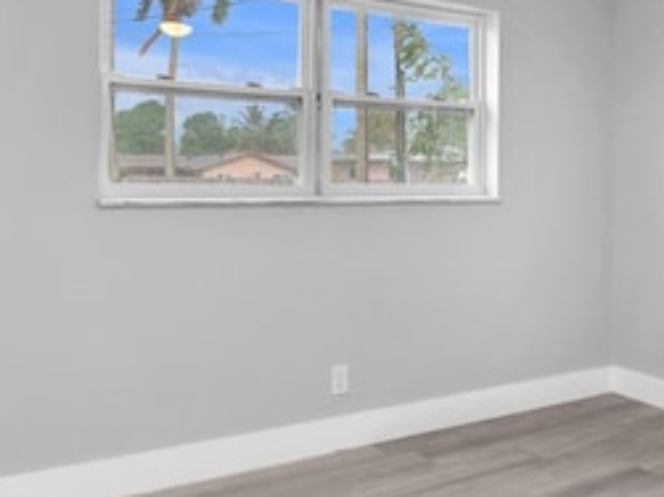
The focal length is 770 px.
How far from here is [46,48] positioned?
2.95 meters

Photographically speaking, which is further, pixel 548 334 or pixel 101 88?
pixel 548 334

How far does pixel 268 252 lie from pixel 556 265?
168 cm

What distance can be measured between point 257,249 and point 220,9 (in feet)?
3.43

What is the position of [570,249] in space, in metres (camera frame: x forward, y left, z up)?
(4.14, -1.35, 0.00)

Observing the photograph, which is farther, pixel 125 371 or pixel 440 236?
pixel 440 236

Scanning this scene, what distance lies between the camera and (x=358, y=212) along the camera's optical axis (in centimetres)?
356

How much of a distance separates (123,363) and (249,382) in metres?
0.52

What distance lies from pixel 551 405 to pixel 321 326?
147cm

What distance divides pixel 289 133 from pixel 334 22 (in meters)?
0.57

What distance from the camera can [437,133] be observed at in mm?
3866

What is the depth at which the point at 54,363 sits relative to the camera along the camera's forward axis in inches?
120

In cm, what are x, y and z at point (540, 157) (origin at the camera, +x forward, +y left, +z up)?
(401, -115, 50)

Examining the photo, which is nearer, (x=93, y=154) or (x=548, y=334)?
(x=93, y=154)

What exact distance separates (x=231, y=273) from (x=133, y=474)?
84 cm

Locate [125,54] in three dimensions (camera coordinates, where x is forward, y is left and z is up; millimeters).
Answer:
(3182, 802, 791)

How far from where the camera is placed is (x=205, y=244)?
3.26m

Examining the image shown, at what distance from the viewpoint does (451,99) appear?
3.88 metres

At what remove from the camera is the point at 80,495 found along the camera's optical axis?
311 centimetres

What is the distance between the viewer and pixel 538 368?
13.4 ft

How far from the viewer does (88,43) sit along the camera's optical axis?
3.01 meters
